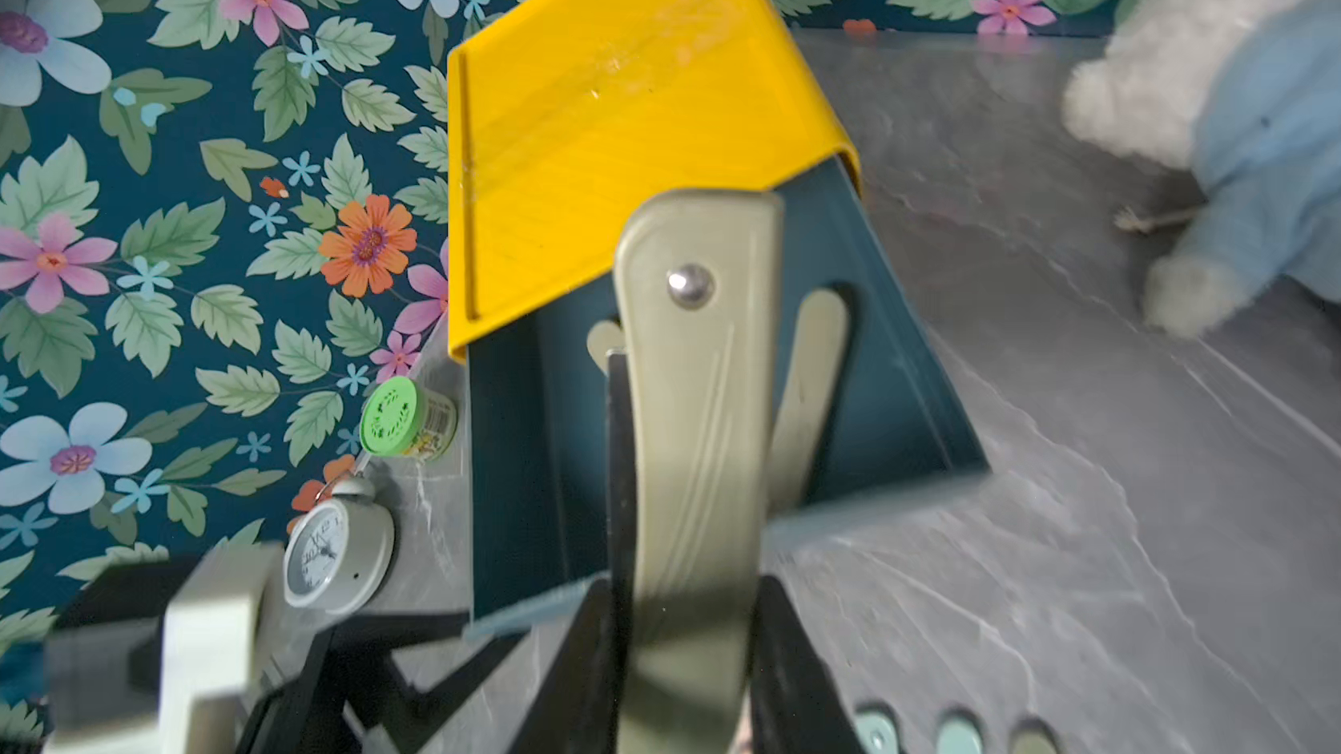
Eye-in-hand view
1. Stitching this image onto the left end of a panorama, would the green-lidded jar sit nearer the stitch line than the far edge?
no
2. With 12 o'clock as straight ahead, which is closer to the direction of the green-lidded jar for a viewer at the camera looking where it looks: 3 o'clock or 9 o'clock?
9 o'clock
